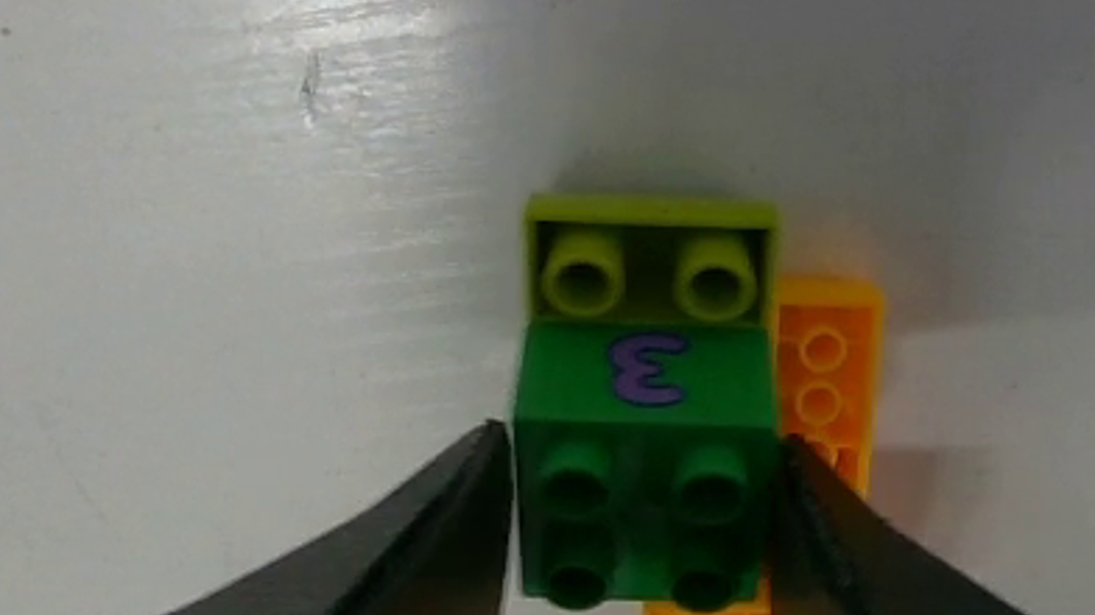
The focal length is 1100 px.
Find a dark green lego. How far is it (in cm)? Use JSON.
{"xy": [646, 448], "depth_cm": 12.8}
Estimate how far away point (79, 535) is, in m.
0.193
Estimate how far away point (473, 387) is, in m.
0.172
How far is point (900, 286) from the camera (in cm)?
16.1
